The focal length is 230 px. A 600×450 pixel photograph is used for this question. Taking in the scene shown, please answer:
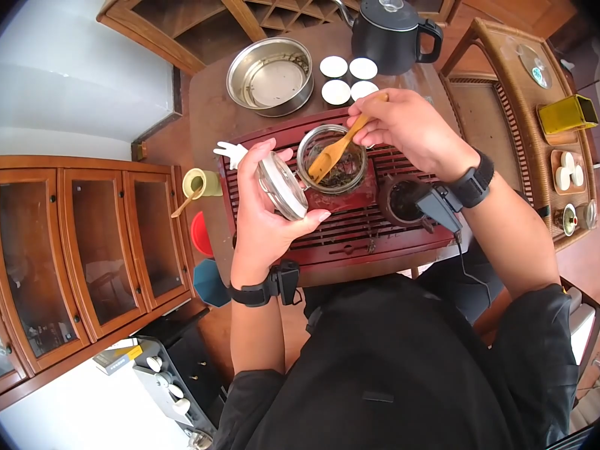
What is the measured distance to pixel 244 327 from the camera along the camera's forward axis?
30.5 cm

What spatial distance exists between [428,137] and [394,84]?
0.307 m

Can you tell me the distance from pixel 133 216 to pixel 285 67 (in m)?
0.945

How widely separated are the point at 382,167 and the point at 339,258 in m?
0.175

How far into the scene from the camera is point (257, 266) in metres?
0.278

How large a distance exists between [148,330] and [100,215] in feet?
2.383

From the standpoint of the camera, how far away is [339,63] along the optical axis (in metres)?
0.369

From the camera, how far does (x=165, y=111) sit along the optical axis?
1123 mm

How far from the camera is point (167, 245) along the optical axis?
119.4cm

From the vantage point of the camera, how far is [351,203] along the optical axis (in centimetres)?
38.5

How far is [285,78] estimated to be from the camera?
15.96 inches

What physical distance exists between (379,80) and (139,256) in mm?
1149

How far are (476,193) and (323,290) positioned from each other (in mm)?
436

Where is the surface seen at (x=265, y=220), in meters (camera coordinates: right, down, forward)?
(-0.038, -0.005, 0.257)

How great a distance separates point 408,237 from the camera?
1.221 ft

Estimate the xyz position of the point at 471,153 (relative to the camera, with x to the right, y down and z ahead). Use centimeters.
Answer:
(17.0, -7.2, 17.5)

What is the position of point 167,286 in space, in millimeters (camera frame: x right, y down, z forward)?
(-794, 364, 1187)

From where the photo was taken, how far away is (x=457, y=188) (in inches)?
7.67
